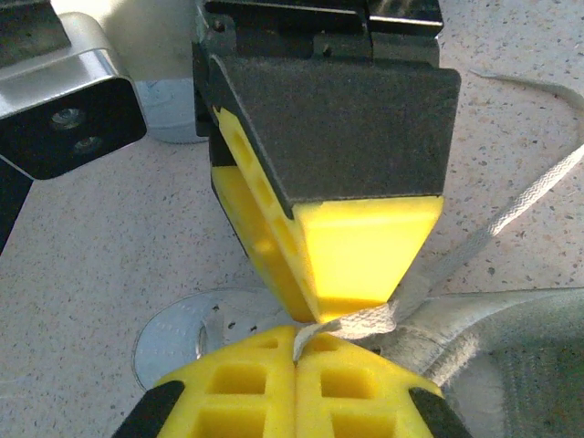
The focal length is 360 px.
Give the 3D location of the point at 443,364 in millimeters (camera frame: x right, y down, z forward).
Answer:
(39, 38, 91)

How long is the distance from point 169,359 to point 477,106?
0.756 feet

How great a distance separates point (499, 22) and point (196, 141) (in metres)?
0.251

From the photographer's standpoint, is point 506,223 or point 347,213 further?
point 506,223

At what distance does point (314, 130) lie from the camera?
0.074 meters

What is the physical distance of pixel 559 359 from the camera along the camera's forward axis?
0.138 meters

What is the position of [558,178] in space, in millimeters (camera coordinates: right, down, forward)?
(139, -21, 183)

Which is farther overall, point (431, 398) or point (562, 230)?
point (562, 230)

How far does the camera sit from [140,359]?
200 mm

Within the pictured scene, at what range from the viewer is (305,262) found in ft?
0.258

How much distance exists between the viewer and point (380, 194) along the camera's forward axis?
0.075m

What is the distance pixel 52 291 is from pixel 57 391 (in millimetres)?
98

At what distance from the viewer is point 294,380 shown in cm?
6.6

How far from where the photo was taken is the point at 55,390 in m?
0.298

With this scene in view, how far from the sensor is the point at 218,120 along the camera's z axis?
3.69 inches

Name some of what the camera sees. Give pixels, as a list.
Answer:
- pale lace (365, 319)

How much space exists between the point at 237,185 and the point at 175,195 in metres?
0.207

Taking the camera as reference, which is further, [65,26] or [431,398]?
[65,26]
